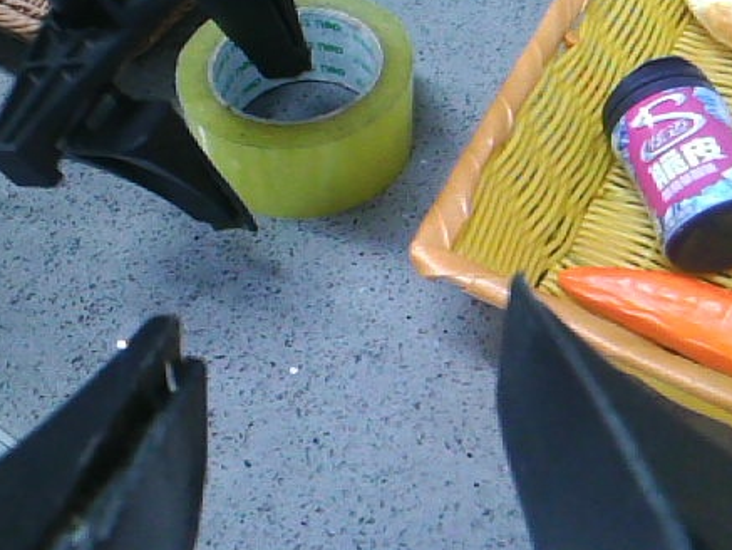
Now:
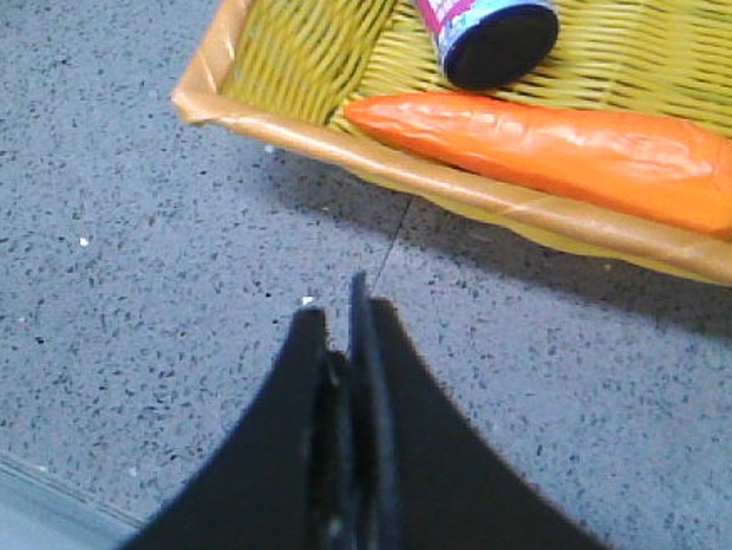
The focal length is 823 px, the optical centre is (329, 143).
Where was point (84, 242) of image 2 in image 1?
[294, 370]
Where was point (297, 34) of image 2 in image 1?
[519, 196]
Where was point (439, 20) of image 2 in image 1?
[665, 200]
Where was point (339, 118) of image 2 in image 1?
[549, 281]
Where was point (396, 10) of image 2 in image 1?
[608, 179]
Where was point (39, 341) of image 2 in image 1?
[247, 464]
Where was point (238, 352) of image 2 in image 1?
[438, 511]
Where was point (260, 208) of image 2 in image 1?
[464, 362]
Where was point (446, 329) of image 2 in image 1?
hidden
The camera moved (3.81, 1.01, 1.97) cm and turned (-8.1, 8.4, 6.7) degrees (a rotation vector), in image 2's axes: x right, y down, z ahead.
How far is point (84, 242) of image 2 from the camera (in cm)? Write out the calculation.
In image 1: (294, 370)
Lens distortion: small
Without the rotation = (294, 370) rotated by (8.1, -8.4, -6.7) degrees = (194, 261)
Disparity in x = 194 - 84 = 110 px
Pixels from centre = 194 - 329 = -135 px
Depth = (focal length * move right - pixels from centre * move ahead) / disparity = (823 * 3.81 - (-135) * 1.97) / 110 = (3135.63 - (-265.95)) / 110 = 3401.58 / 110 = 30.9 cm
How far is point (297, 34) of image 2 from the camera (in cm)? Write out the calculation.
In image 1: (519, 196)
Lens distortion: small
Without the rotation = (519, 196) rotated by (8.1, -8.4, -6.7) degrees = (394, 64)
Disparity in x = 394 - 297 = 97 px
Pixels from centre = 394 - 329 = 65 px
Depth = (focal length * move right - pixels from centre * move ahead) / disparity = (823 * 3.81 - 65 * 1.97) / 97 = (3135.63 - 128.05) / 97 = 3007.58 / 97 = 31.0 cm
